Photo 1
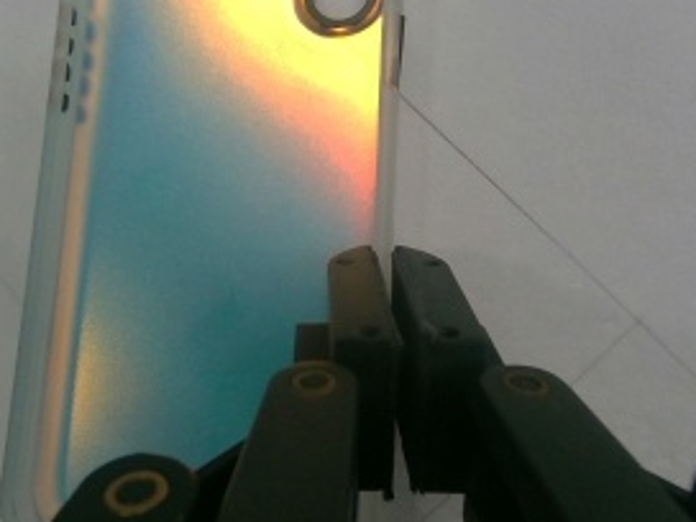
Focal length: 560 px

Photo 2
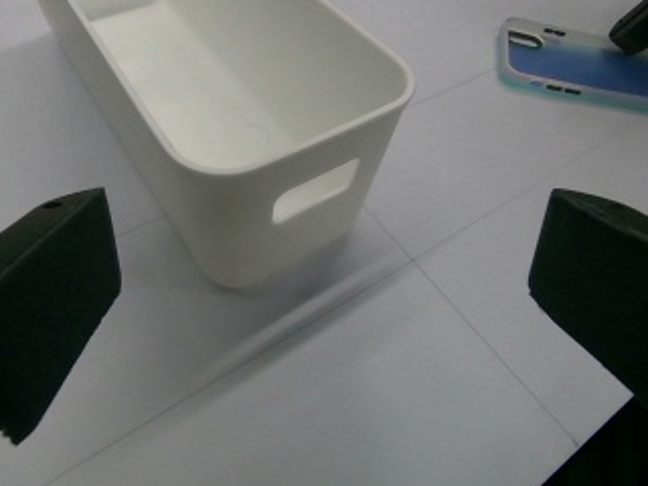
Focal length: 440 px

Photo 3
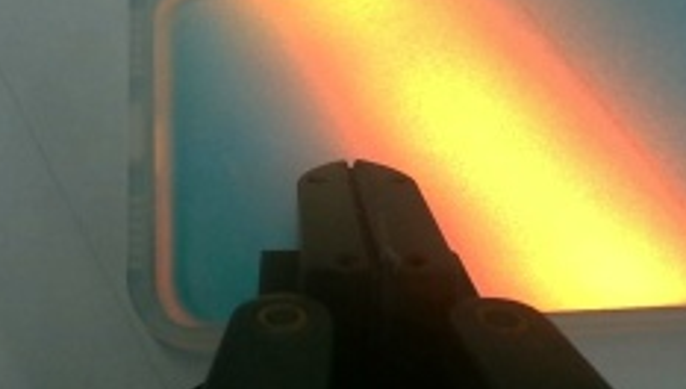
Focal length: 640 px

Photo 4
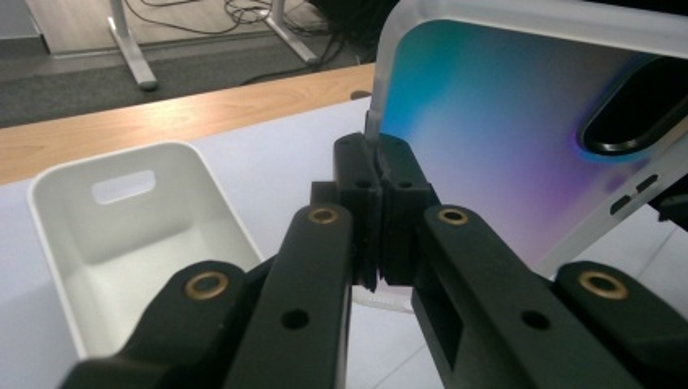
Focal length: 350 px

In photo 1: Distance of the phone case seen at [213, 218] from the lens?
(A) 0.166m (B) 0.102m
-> (B)
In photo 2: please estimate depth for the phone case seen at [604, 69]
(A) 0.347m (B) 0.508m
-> (A)
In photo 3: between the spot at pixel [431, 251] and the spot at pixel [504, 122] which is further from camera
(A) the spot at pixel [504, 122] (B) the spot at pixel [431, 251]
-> (A)
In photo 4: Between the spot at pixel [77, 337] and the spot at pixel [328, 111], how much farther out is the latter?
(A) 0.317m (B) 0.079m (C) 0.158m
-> (A)
